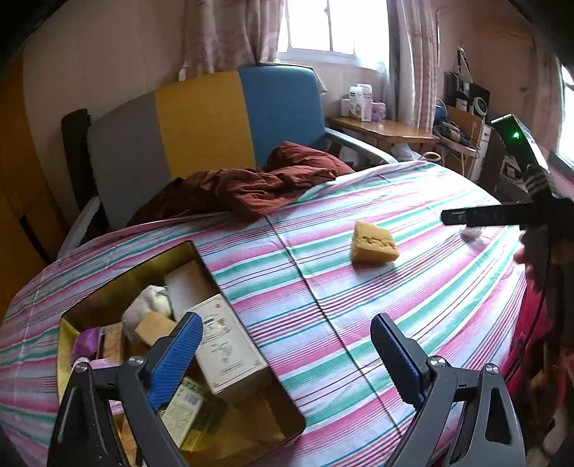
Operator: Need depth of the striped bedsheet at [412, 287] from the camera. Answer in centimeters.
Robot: ~28.3 centimeters
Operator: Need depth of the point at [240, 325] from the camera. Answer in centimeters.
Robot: ~19.6 centimeters
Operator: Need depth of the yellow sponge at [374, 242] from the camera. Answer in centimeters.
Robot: ~31.4 centimeters
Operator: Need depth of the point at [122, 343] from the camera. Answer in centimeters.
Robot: ~22.0 centimeters
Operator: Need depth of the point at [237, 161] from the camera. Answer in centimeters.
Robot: ~89.5 centimeters
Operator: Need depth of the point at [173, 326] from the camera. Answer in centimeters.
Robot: ~19.7 centimeters
